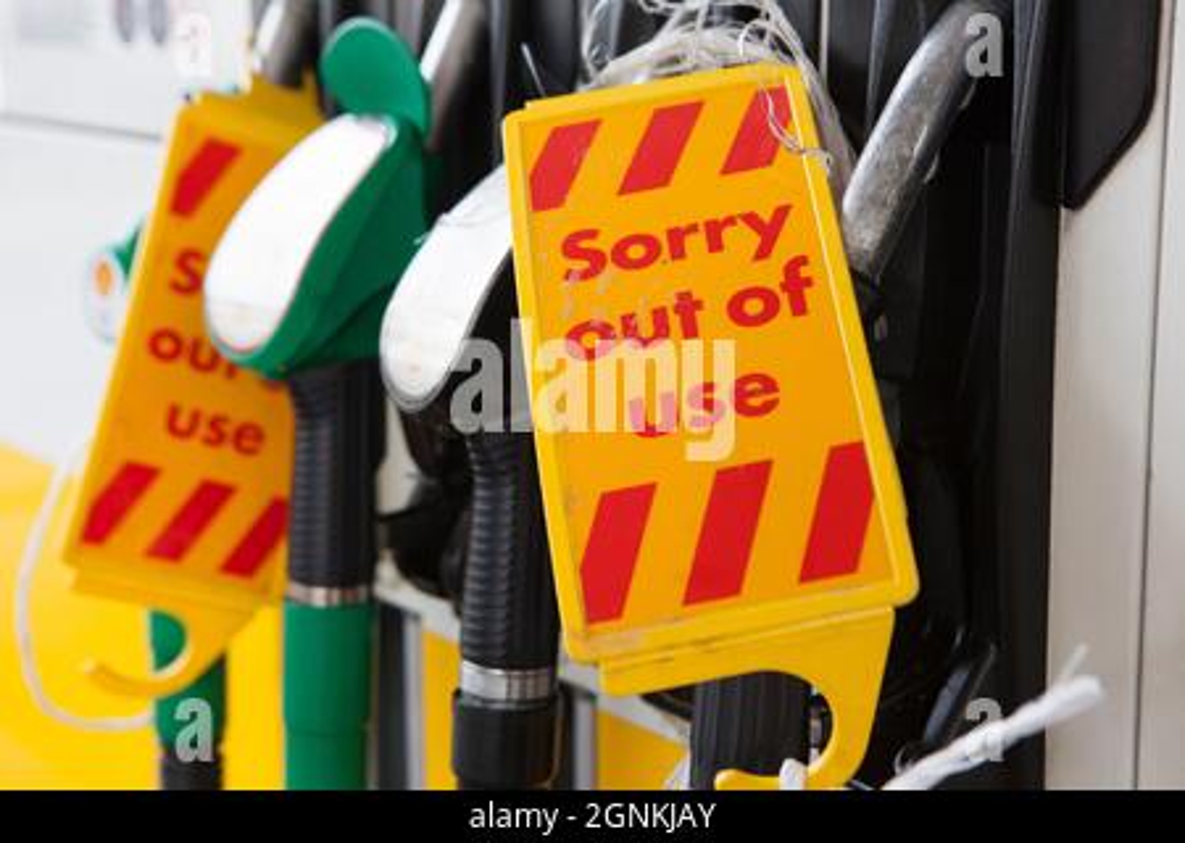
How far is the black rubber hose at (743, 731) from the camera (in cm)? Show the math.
Opposite edges: (689, 729), (810, 729)
Actual size ≈ 4.2 cm
Apparent size = 810 - 689 = 121 px
Focal length ≈ 1800 px
Distance from the camera = focal length · actual size / apparent size = 1800 · 4.2 / 121 = 62.5 cm
